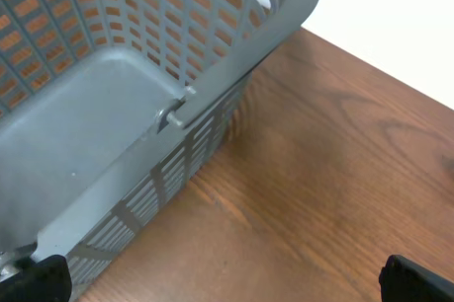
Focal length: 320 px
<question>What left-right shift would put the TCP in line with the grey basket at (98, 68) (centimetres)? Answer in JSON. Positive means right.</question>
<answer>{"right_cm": -18}</answer>
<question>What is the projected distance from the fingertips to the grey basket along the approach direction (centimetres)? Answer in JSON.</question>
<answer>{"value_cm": 40}</answer>
